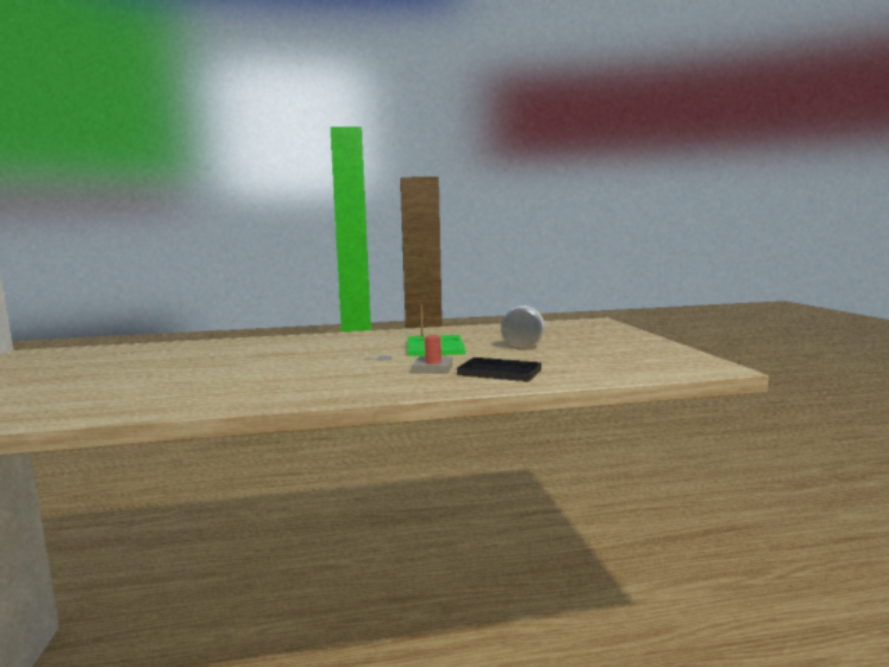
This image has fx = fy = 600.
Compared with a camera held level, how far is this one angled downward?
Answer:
11°
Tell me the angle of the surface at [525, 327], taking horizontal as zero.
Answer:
90°
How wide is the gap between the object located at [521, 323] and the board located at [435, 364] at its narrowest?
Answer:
15.7 centimetres
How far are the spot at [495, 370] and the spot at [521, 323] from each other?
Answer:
17.9 centimetres
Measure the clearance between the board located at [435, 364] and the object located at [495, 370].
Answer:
1.6 centimetres
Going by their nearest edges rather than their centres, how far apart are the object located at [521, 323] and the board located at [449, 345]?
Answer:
7.8 centimetres
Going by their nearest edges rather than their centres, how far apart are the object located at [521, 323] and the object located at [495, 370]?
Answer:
13.0 centimetres
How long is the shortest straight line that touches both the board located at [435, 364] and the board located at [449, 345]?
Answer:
6.3 centimetres
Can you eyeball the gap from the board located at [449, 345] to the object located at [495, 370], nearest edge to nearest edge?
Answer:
7.7 centimetres
